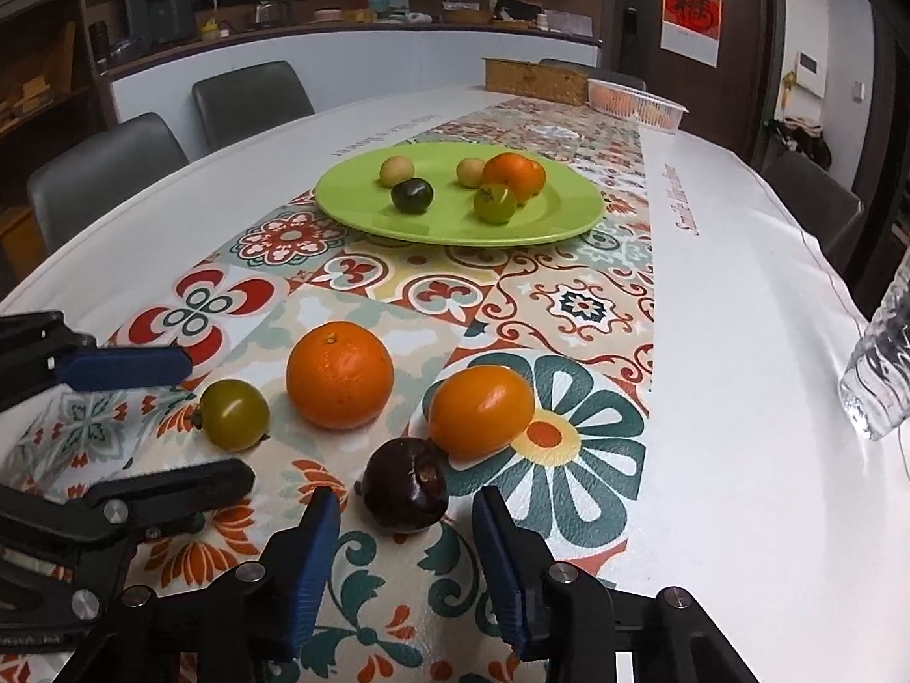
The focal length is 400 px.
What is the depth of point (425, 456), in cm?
11.8
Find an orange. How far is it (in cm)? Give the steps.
Position in the image: (340, 370)
Endpoints: (285, 375), (393, 375)
Size in the image = 393 - 285 = 108 px
Real size ≈ 3.8 cm
Distance from the camera = focal length · real size / size in the image = 400 · 3.8 / 108 = 14.1 cm
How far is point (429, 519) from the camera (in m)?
0.113
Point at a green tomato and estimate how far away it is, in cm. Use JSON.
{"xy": [235, 413], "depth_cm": 13.2}
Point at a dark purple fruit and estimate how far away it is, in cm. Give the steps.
Position in the image: (401, 487)
Endpoints: (391, 440), (412, 532)
Size in the image = √((412 - 391)² + (532 - 440)²) = 94 px
Real size ≈ 2.9 cm
Distance from the camera = focal length · real size / size in the image = 400 · 2.9 / 94 = 12.3 cm
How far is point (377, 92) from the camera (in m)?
1.362
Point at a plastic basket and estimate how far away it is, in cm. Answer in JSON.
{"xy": [615, 99], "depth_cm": 64.7}
